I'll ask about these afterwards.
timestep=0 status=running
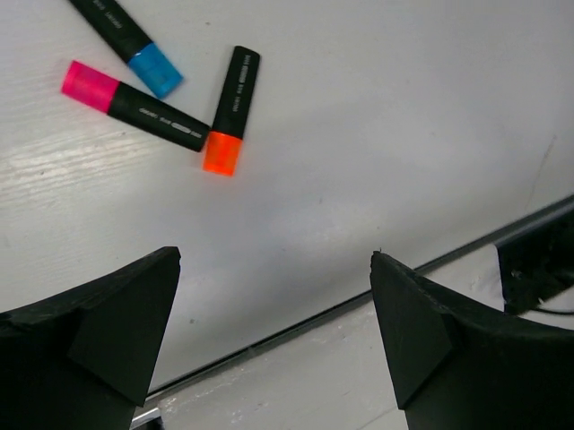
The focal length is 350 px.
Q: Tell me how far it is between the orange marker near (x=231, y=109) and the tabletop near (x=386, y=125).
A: 15.8 cm or so.
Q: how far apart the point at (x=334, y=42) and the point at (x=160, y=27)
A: ~15.0 cm
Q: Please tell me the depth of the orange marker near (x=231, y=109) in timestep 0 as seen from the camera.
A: Approximately 28.3 cm.
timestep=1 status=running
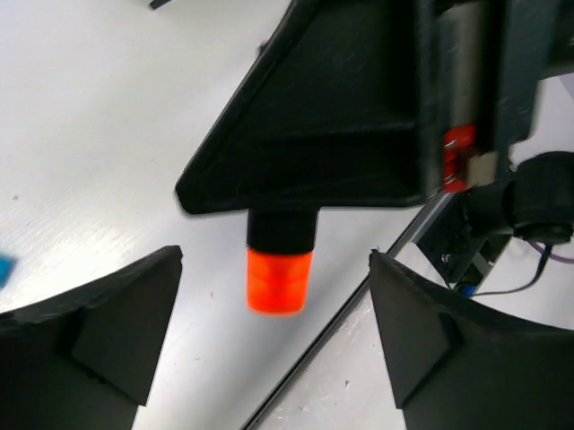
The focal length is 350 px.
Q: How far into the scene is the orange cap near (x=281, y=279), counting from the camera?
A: It's 13.9 cm away.
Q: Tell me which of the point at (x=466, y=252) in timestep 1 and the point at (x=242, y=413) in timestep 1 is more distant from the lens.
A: The point at (x=466, y=252) in timestep 1 sits farther back.
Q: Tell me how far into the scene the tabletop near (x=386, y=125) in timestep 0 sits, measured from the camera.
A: About 35.0 cm.
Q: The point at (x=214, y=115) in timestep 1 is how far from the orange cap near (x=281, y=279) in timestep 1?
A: Straight line: 25.1 cm.
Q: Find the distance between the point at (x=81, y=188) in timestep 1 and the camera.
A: About 29.6 cm from the camera.
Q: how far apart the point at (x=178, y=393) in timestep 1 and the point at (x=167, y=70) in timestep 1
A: Estimated: 29.7 cm.
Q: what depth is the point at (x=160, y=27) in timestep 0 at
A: It's roughly 26.9 cm from the lens.
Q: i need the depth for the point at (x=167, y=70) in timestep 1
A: Estimated at 33.2 cm.
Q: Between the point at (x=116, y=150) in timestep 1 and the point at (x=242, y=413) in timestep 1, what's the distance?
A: It comes to 26.7 cm.
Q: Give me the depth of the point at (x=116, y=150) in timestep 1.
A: Depth: 30.9 cm.
